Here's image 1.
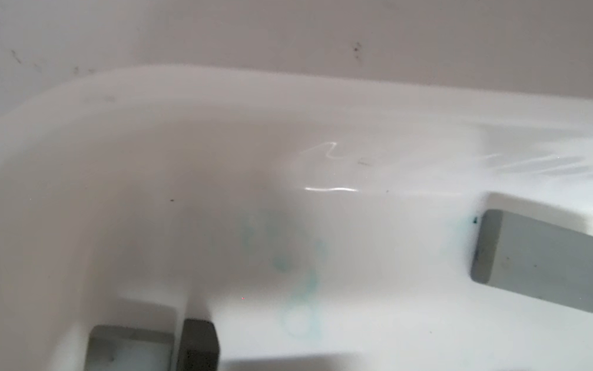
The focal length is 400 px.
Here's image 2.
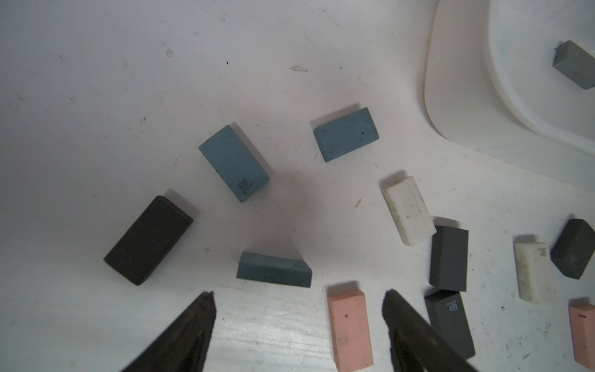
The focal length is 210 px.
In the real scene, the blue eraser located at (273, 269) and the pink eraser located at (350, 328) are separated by three inches, point to point.
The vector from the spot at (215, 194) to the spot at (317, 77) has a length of four inches.
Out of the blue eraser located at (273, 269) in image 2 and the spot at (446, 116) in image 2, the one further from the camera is the spot at (446, 116) in image 2.
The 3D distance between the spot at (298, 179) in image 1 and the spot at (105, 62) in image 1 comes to three inches.
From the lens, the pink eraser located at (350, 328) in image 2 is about six inches away.
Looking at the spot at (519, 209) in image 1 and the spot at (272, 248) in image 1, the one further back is the spot at (519, 209) in image 1.
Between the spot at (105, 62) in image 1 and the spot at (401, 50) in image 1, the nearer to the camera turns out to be the spot at (105, 62) in image 1.
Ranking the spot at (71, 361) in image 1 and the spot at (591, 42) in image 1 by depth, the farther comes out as the spot at (591, 42) in image 1.
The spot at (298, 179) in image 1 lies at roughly five inches from the camera.
